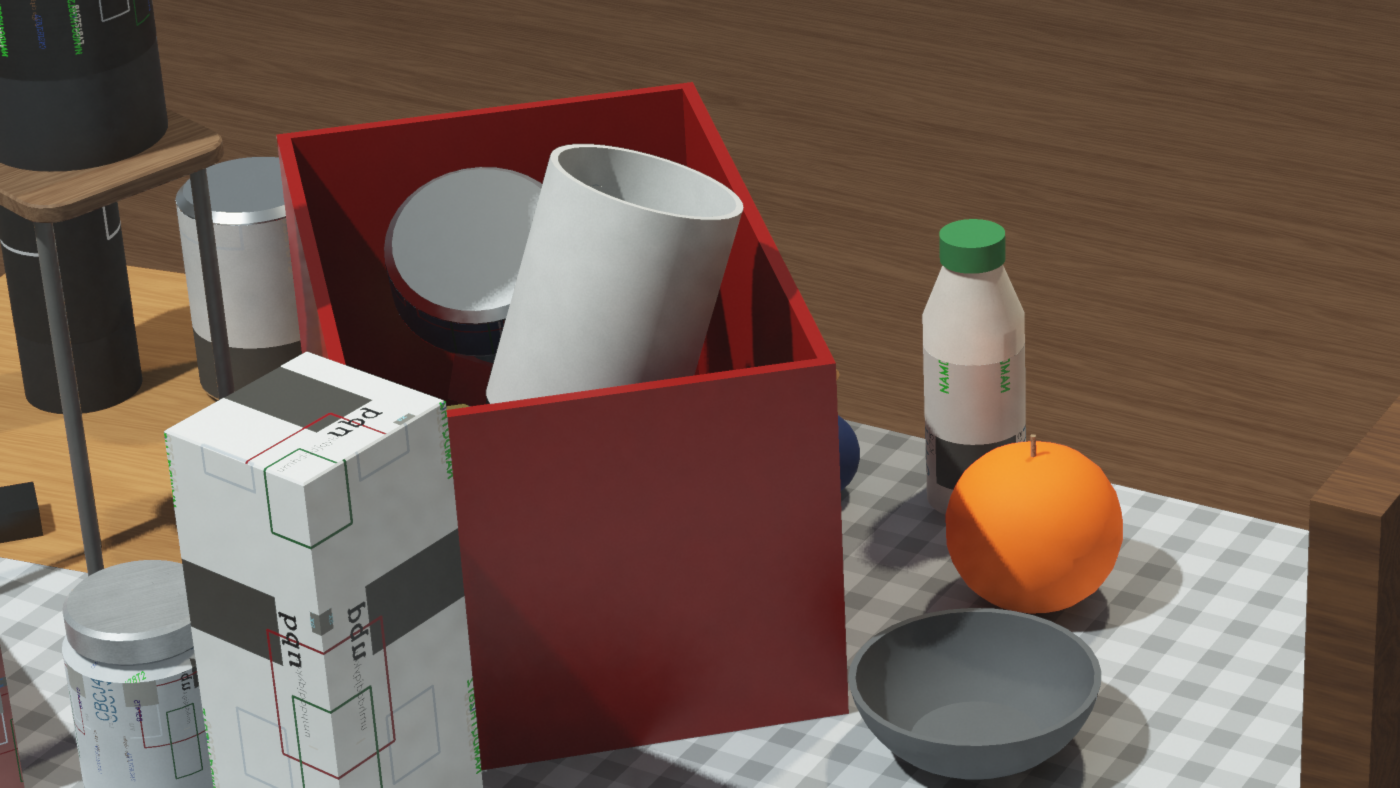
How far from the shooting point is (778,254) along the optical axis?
153.0 centimetres

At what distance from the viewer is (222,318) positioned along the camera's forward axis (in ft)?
4.927

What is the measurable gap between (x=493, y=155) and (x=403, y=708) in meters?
0.401

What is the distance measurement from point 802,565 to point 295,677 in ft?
0.805

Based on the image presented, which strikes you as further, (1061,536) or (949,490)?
(949,490)

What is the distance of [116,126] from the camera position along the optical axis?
1.438 m

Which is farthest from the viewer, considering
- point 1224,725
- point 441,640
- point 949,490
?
point 949,490

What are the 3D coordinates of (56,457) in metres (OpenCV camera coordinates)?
(-0.319, 0.031, 1.757)

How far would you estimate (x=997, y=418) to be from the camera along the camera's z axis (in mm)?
1634

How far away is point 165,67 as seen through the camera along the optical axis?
3870 mm

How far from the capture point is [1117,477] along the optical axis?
9.775ft

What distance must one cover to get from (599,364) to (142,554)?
0.314 metres

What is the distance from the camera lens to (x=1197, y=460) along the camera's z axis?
2998mm

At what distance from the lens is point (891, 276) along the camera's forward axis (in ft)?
10.933

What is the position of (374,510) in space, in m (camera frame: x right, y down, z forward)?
(-0.121, 0.043, 1.320)

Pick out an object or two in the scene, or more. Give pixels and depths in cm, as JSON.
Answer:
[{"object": "mug", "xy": [614, 274], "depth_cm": 145.1}, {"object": "jar", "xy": [135, 679], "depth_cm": 140.3}]

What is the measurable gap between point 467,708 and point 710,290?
20.8 centimetres

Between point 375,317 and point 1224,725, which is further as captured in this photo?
point 375,317
